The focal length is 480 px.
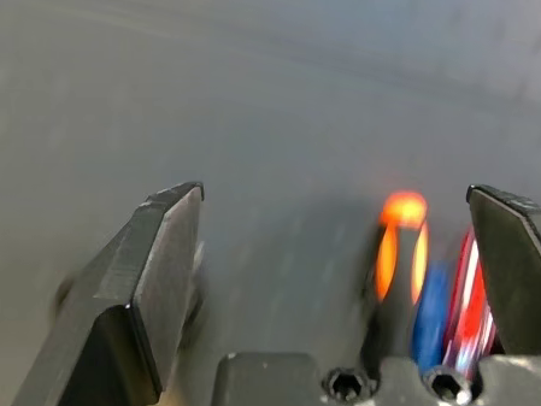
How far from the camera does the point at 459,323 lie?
9.43 inches

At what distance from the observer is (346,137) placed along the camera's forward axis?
239 mm

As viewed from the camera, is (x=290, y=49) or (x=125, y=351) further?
(x=290, y=49)

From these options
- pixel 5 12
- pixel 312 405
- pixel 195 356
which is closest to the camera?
pixel 312 405

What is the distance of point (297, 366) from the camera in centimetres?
6.4

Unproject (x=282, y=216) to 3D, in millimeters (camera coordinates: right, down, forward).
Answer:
(6, 7, 252)

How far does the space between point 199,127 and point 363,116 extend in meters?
0.081

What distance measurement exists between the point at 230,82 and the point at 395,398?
0.607ft

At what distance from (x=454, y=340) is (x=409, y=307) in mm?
33

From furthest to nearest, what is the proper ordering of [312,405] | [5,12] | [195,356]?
1. [195,356]
2. [5,12]
3. [312,405]

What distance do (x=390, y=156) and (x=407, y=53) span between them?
5.3cm

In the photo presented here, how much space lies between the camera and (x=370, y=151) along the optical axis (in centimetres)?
24.3

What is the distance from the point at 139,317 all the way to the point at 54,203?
173 millimetres

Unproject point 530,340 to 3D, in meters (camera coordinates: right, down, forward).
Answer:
(0.051, 0.027, 0.091)

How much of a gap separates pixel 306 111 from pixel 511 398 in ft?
0.611

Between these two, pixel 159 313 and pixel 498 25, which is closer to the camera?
pixel 159 313

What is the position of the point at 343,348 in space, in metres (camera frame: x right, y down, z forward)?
(0.045, 0.088, 0.291)

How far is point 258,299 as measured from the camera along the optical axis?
0.887 feet

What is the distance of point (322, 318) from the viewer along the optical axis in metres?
0.280

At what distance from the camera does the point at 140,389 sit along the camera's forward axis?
0.309 feet

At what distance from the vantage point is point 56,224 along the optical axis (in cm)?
24.1

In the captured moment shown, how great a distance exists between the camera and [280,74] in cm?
22.3

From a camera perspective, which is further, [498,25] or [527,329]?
[498,25]
